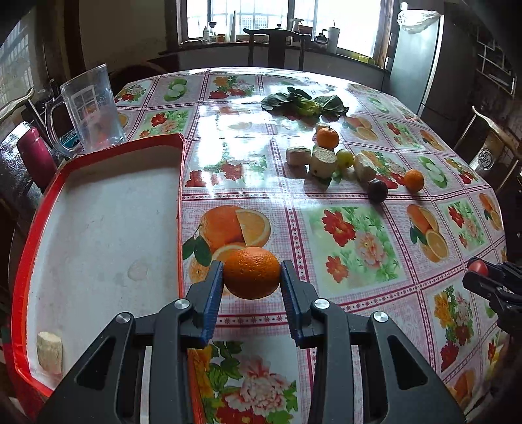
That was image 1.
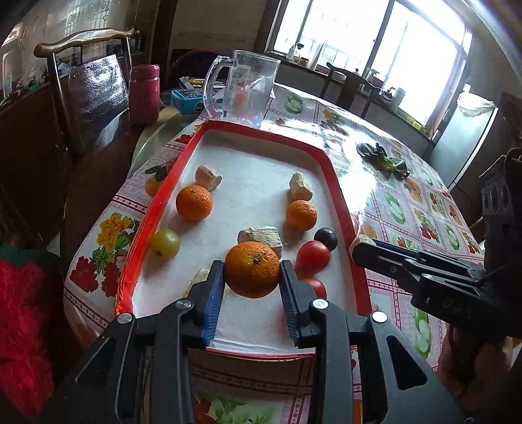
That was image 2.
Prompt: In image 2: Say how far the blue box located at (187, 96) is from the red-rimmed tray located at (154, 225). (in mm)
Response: 311 mm

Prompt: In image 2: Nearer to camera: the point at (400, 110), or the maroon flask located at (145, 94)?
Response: The maroon flask located at (145, 94)

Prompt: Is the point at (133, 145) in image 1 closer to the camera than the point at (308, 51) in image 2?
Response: Yes

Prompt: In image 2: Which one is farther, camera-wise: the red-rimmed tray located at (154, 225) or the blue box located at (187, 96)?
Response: The blue box

